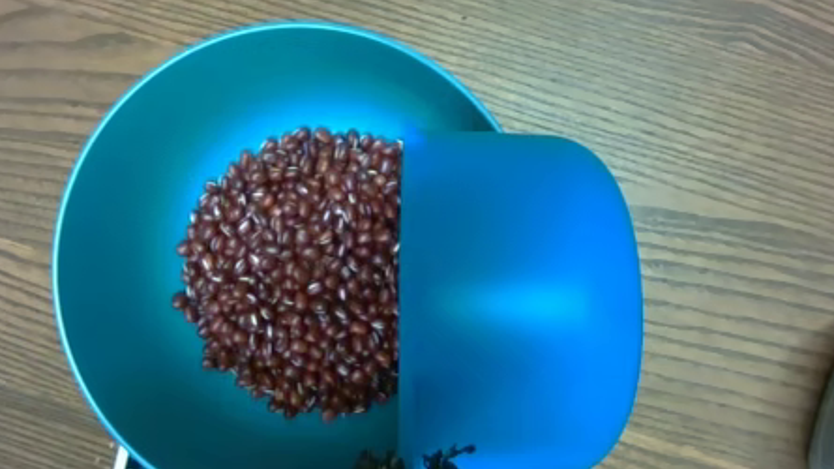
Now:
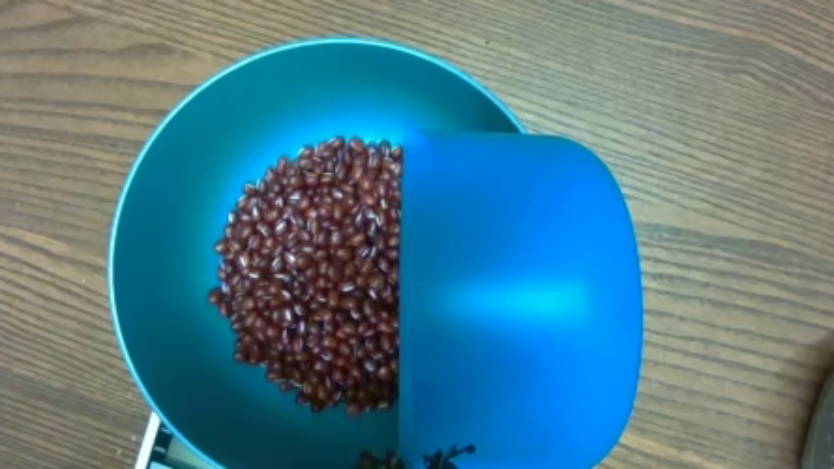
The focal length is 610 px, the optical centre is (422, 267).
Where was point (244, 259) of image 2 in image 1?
[207, 262]
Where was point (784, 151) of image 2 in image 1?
[787, 124]
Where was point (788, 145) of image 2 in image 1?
[791, 117]
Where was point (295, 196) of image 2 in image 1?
[258, 192]
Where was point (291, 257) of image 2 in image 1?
[255, 259]
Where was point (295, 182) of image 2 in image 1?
[258, 178]
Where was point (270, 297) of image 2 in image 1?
[235, 301]
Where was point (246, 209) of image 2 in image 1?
[208, 208]
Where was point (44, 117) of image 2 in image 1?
[3, 115]
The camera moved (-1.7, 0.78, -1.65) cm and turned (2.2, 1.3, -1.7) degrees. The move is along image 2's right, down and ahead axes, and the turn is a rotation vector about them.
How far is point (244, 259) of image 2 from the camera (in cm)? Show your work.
Same point in image 1: (207, 262)
Lens distortion: small
With the camera's turn undone = (207, 262) rotated by (-2.2, -1.3, 1.7) degrees = (191, 279)
Disparity in x = 191 - 244 = -53 px
Pixels from centre = 191 - 422 = -231 px
Depth = (focal length × move right - pixels from centre × move ahead) / disparity = (610 × (-1.7) - (-231) × (-1.65)) / (-53) = (-1037 - 381.15) / (-53) = -1418.15 / (-53) = 26.8 cm
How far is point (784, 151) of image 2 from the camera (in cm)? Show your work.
Same point in image 1: (787, 124)
Lens distortion: small
With the camera's turn undone = (787, 124) rotated by (-2.2, -1.3, 1.7) degrees = (769, 161)
Disparity in x = 769 - 784 = -15 px
Pixels from centre = 769 - 422 = 347 px
Depth = (focal length × move right - pixels from centre × move ahead) / disparity = (610 × (-1.7) - 347 × (-1.65)) / (-15) = (-1037 - (-572.55)) / (-15) = -464.45 / (-15) = 31.0 cm
